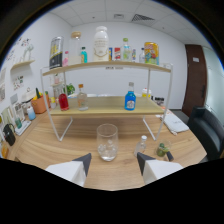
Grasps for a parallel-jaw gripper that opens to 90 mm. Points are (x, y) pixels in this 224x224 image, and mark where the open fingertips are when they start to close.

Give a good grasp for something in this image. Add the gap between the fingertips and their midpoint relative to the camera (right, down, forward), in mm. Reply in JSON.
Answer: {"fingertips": [[153, 149], [171, 151]], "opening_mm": 87, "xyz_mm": [211, 159, 291]}

